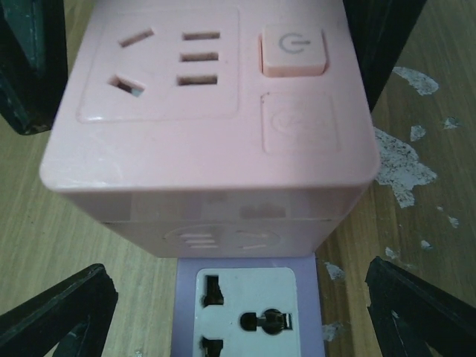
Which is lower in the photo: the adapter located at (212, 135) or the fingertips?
the fingertips
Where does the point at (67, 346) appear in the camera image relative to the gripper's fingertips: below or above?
below
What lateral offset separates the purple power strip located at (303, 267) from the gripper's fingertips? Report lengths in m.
right by 0.021 m
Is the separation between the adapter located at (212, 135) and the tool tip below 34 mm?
no
